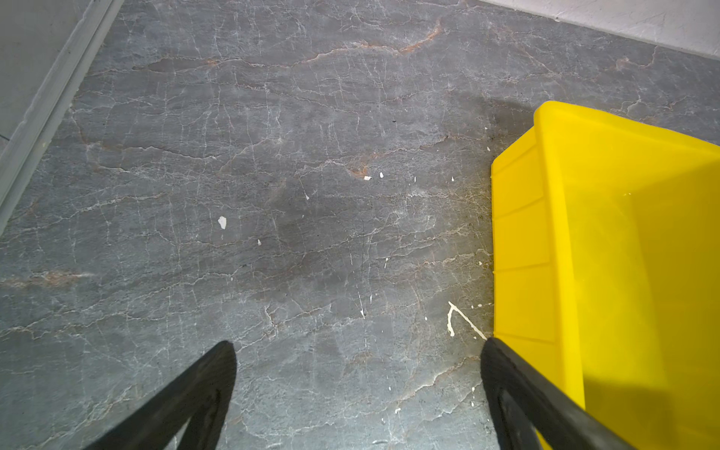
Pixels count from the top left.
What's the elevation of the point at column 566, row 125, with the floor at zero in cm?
6.4
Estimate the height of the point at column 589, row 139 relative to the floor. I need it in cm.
5.6
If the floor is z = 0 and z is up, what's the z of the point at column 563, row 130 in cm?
5.8
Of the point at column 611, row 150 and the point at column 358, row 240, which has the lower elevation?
point at column 358, row 240
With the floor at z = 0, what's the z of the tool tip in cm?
11.0
